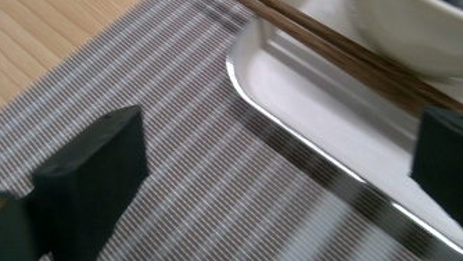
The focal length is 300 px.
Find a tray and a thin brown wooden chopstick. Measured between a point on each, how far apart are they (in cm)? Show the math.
Tray: at (347, 122), depth ≈ 14.5 cm
Thin brown wooden chopstick: at (376, 71), depth ≈ 13.3 cm
Offset across the image ≈ 2.5 cm
Depth offset = 14.5 − 13.3 = 1.2 cm
Distance = √(offset across the image² + depth offset²) = √(2.5² + 1.2²) = 2.8 cm
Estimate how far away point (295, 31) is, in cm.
14.5
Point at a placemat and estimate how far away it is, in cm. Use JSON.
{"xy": [244, 201], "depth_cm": 13.3}
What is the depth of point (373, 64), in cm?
13.4
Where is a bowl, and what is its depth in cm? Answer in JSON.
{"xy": [451, 43], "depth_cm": 10.0}
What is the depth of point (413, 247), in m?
0.122
